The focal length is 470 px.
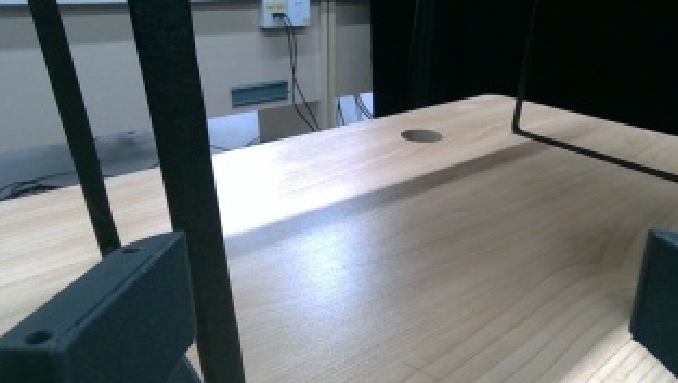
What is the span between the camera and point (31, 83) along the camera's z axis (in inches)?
63.03

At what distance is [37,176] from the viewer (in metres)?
2.190

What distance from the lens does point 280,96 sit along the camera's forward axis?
2.132 meters

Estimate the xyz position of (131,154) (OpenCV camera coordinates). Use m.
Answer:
(-0.994, -0.174, 2.311)

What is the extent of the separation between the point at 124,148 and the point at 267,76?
31.44 inches

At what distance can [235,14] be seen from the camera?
1907mm

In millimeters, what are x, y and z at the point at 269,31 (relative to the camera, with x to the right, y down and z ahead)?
(-284, -663, 2004)

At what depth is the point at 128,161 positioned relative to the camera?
7.597ft

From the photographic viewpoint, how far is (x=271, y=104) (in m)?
2.123

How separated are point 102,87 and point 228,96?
1.535 ft

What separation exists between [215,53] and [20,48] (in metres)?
0.638

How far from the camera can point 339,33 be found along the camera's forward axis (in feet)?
7.133

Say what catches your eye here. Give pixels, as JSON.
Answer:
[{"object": "thin bench leg", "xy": [193, 208]}]

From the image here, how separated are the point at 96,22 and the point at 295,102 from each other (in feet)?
2.758

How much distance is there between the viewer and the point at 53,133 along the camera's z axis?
167.8cm
